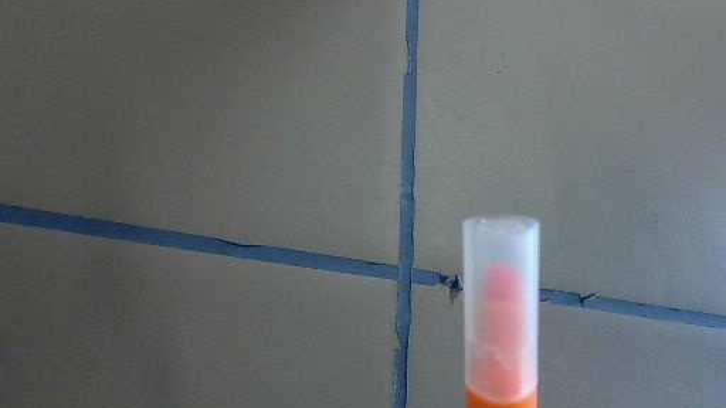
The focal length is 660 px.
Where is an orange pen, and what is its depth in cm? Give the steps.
Pixel: (499, 244)
Opposite edges: (465, 366), (536, 366)
Apparent span = 536 - 465 = 71 px
Actual span ≈ 1.5 cm
Distance from the camera = focal length × actual span / apparent span = 660 × 1.5 / 71 = 13.9 cm
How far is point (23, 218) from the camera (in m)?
0.345
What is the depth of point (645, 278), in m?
0.482
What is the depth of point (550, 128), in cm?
52.2
